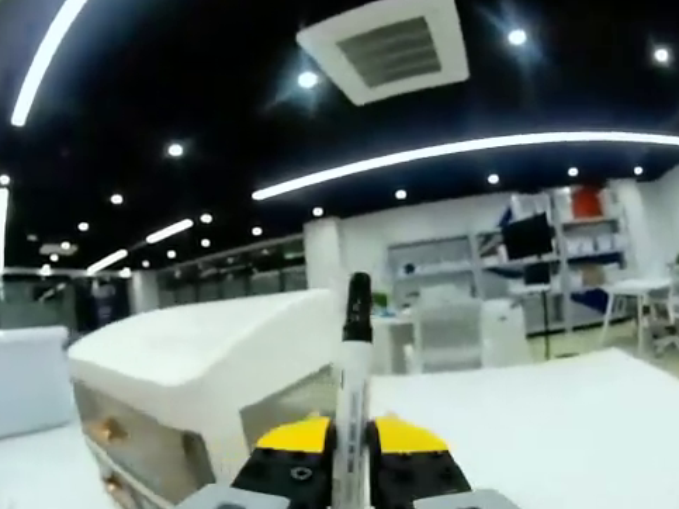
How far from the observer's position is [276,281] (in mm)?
5445

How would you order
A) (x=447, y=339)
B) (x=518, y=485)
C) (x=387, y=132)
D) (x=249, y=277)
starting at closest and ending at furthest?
(x=518, y=485) < (x=447, y=339) < (x=387, y=132) < (x=249, y=277)

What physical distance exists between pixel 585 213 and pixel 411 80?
3797 millimetres

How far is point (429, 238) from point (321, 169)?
2340 millimetres

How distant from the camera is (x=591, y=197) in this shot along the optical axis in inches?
137.63

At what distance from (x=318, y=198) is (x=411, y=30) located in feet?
12.096

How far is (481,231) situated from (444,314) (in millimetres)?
3404

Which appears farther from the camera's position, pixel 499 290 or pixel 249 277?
pixel 249 277

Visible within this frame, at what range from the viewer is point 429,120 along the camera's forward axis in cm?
282.3

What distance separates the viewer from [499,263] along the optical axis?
4194 mm

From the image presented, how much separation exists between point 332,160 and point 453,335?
269.0cm

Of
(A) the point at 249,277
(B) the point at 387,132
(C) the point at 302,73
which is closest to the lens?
(C) the point at 302,73

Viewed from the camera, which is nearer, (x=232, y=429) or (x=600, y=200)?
(x=232, y=429)

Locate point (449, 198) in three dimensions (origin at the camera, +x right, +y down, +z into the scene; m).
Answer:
(1.940, -1.022, 5.013)

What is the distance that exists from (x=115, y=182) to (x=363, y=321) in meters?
4.308

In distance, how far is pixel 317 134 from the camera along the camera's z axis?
3.003 meters

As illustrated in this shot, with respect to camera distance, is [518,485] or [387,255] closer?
[518,485]

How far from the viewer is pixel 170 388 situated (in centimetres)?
9.9

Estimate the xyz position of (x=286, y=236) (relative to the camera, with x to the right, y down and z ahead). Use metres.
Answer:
(-1.017, -0.341, 5.612)

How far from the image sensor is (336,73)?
5.858 ft

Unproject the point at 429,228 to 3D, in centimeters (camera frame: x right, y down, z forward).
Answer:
(157.7, -47.5, 507.9)

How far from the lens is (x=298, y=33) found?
54.59 inches

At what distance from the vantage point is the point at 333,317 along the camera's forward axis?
9.00 inches
